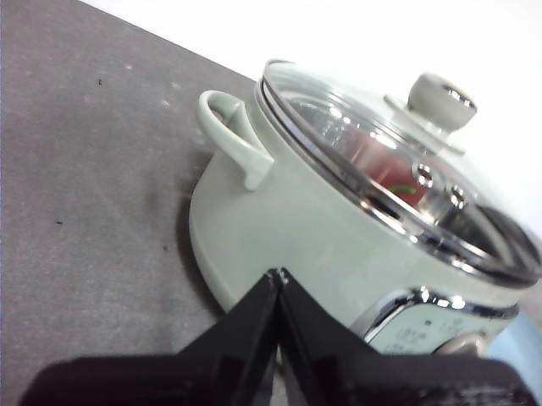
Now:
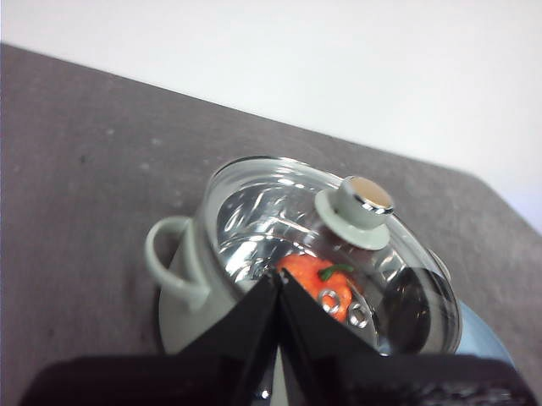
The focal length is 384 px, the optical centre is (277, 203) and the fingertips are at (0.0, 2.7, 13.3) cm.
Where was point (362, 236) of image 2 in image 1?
[441, 136]
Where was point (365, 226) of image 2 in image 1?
[447, 123]
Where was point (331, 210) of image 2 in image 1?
[405, 106]
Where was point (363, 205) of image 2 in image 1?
[450, 92]
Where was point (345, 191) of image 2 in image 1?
[427, 81]
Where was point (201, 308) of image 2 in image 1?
[261, 182]
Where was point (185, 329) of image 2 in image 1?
[235, 217]
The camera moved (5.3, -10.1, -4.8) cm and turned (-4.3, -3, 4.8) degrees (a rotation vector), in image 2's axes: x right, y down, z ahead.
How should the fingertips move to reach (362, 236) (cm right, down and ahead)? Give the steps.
Match in image 1: (441, 136)
Lens distortion: small
Without the rotation = (441, 136) rotated by (4.3, 3, -4.8) degrees = (461, 89)
Shift in y = 89 - 236 = -147 px
Pixels from centre = 89 - 203 = -114 px
Depth = (focal length * move down - pixels from centre * move ahead) / shift = (384 * (-10.1) - (-114) * (-4.8)) / (-147) = (-3878.4 - 547.2) / (-147) = -4425.6 / (-147) = 30.1 cm
Right of the camera = (x - centre x) * depth / focal length = (362 - 277) * 30.1 / 384 = 6.7 cm
Down from the camera = (y - centre y) * depth / focal length = (236 - 203) * 30.1 / 384 = 2.6 cm
From the fingertips = (right, down, depth) - fingertips = (6.7, 2.6, 30.1) - (0.0, 2.7, 13.3) = (6.7, -0.1, 16.8) cm
Would the fingertips close on that exact spot? no
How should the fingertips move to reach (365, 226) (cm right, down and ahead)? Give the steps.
Match in image 1: (447, 123)
Lens distortion: small
Without the rotation = (447, 123) rotated by (4.3, 3, -4.8) degrees = (466, 74)
Shift in y = 74 - 226 = -152 px
Pixels from centre = 74 - 203 = -129 px
Depth = (focal length * move down - pixels from centre * move ahead) / shift = (384 * (-10.1) - (-129) * (-4.8)) / (-152) = (-3878.4 - 619.2) / (-152) = -4497.6 / (-152) = 29.6 cm
Right of the camera = (x - centre x) * depth / focal length = (365 - 277) * 29.6 / 384 = 6.8 cm
Down from the camera = (y - centre y) * depth / focal length = (226 - 203) * 29.6 / 384 = 1.8 cm
From the fingertips = (right, down, depth) - fingertips = (6.8, 1.8, 29.6) - (0.0, 2.7, 13.3) = (6.8, -0.9, 16.3) cm
Would the fingertips close on that exact spot? no
